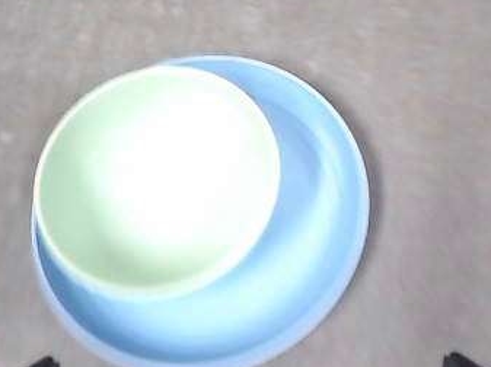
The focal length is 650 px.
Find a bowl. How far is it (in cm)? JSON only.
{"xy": [156, 179], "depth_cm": 42.4}
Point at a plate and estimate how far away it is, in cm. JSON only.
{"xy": [305, 251], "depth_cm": 38.9}
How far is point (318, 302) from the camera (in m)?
0.360
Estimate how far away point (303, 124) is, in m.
0.415
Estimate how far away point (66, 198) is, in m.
0.379
